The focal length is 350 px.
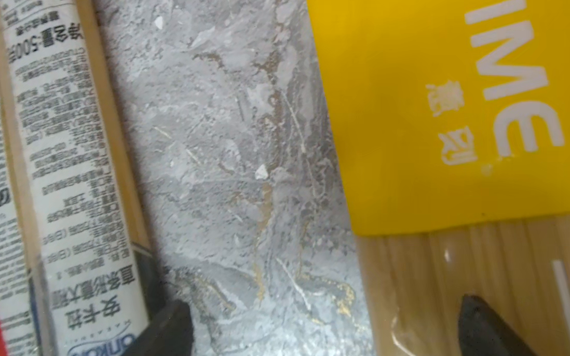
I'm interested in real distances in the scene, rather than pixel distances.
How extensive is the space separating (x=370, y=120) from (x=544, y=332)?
0.070 meters

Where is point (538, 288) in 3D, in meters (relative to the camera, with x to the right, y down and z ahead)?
(0.066, 0.027, 0.089)

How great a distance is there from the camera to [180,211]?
171mm

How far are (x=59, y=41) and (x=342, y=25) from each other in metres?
0.135

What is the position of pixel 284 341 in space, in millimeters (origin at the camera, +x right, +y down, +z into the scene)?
(1, 61, 154)

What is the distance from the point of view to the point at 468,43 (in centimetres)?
8.6

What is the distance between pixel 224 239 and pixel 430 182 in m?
0.096

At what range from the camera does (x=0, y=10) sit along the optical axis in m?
0.175

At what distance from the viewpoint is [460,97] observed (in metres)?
0.089

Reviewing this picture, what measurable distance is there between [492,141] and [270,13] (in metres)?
0.099

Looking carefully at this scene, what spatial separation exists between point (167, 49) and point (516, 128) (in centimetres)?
14.8

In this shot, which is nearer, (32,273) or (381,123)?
(381,123)

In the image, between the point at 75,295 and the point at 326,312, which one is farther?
the point at 75,295

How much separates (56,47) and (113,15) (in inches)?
1.18

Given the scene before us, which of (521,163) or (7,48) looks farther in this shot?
(7,48)

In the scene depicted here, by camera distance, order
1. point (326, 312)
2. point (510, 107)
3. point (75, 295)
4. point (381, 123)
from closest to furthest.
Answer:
1. point (510, 107)
2. point (381, 123)
3. point (326, 312)
4. point (75, 295)

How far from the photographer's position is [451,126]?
9.1 cm

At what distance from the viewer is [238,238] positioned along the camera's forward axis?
0.159 m

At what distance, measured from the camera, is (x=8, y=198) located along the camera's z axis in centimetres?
17.9

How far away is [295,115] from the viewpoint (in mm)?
141

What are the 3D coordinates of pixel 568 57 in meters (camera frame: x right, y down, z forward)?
(0.072, -0.028, 0.077)

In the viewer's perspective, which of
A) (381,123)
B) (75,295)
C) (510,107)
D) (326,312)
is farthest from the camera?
(75,295)

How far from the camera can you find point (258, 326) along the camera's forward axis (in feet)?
0.521
